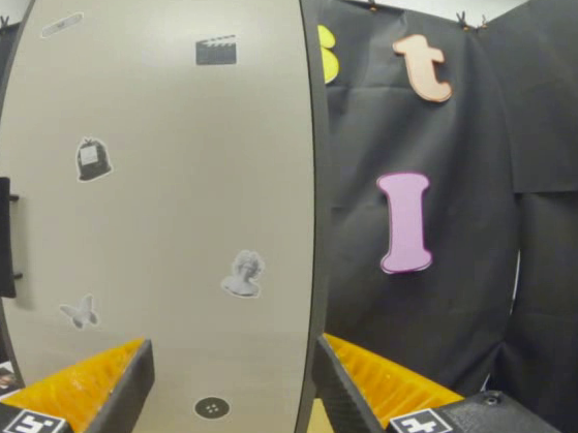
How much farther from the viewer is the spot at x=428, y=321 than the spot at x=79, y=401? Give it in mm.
824 mm
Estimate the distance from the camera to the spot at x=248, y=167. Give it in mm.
295 mm
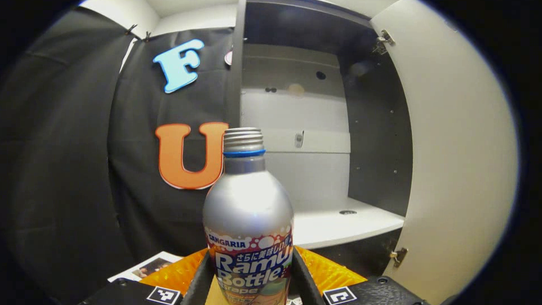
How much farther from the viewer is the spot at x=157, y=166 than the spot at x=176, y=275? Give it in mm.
511 mm
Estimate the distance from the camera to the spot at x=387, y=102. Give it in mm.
368 mm
